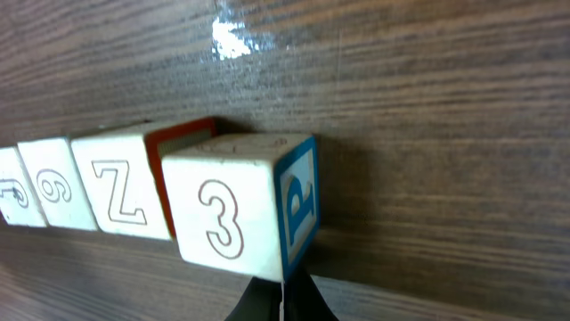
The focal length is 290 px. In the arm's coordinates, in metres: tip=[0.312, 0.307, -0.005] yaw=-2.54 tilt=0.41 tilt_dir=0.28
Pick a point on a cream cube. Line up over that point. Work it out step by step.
Cream cube: pixel (46, 152)
Going straight down, the gripper lands at: (287, 257)
Offset right in the picture ≈ -0.068 m
Offset up in the picture ≈ 0.037 m
Picture right, in the arm's axes = (cos(yaw), sin(yaw)) = (cos(-2.54), sin(-2.54)) = (-0.824, -0.566)
Picture up, in the arm's axes = (-sin(yaw), cos(yaw)) = (0.566, -0.824)
Move = offset right × picture right + offset up × picture up = -0.068 × (-0.824, -0.566) + 0.037 × (0.566, -0.824) = (0.077, 0.008) m
Target = tip + move = (0.312, 0.307) + (0.077, 0.008) = (0.389, 0.315) m
Distance to move = √(0.077² + 0.008²) = 0.077 m
Lined up before moving (within 0.02 m)? 0.077 ≥ 0.02, so no
